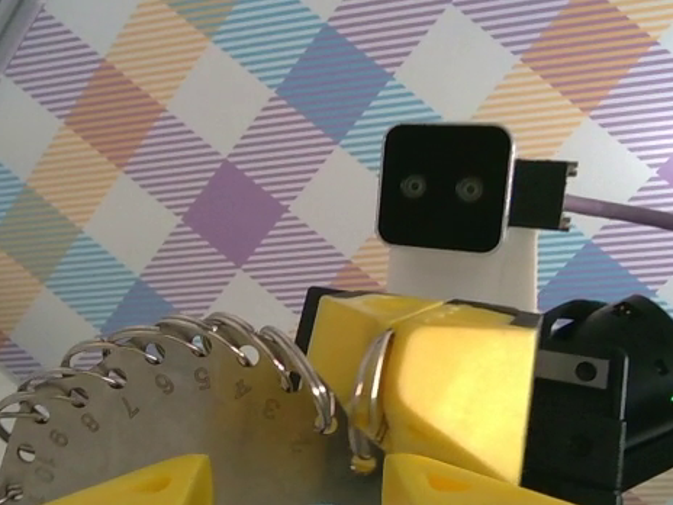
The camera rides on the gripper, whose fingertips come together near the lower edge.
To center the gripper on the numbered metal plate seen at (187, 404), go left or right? left
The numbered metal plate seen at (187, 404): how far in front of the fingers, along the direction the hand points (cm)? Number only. 2.5
